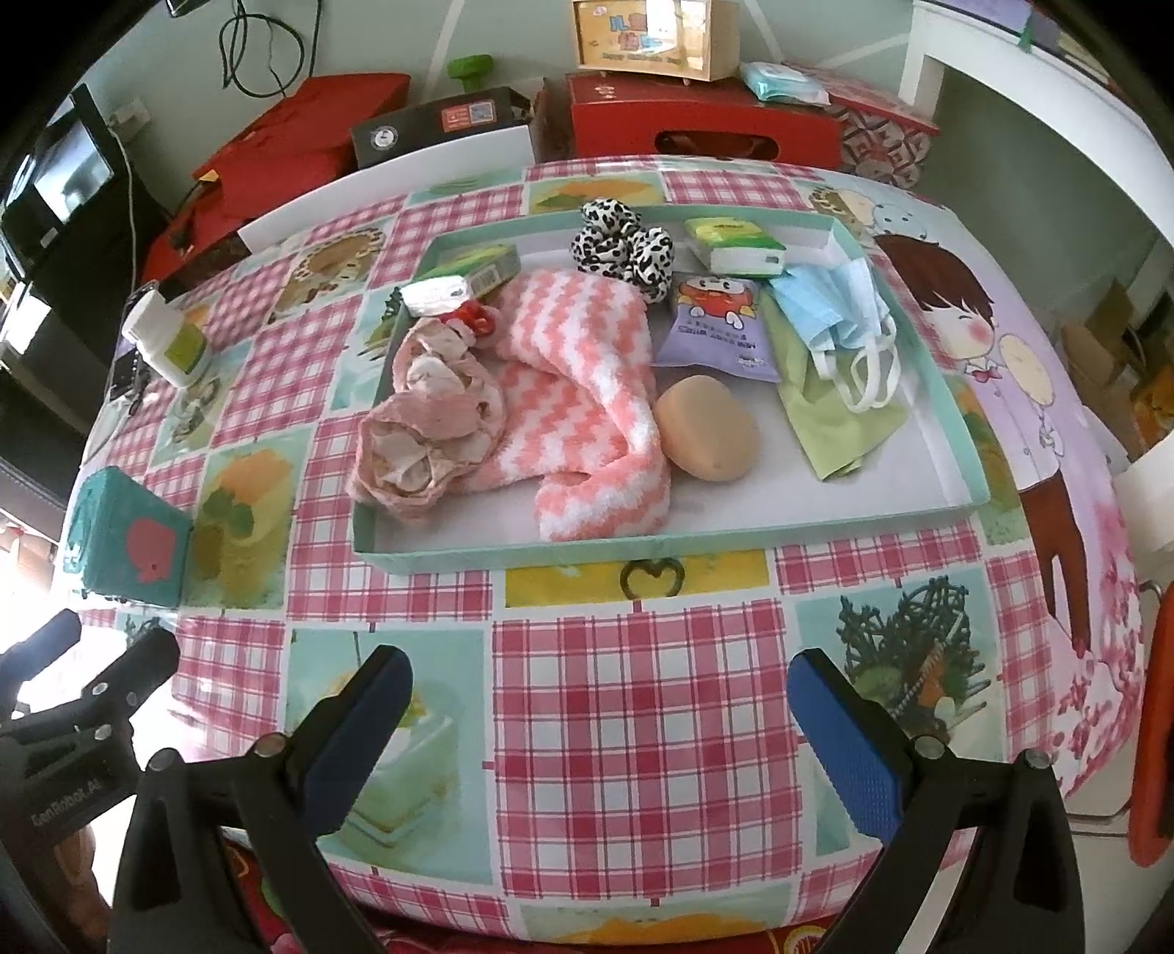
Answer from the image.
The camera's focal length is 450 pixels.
farther from lens, the shallow teal tray near (660, 547) or the purple wipes packet near (715, 326) = the purple wipes packet
direct distance the beige sponge near (706, 428)–the shallow teal tray near (660, 547) = 2 inches
closer: the leopard-print scrunchie near (624, 245) or the crumpled pink garment near (434, 418) = the crumpled pink garment
distance from the crumpled pink garment near (434, 418) to the green cloth near (837, 410) = 7 inches
the beige sponge near (706, 428) span across = 2 inches
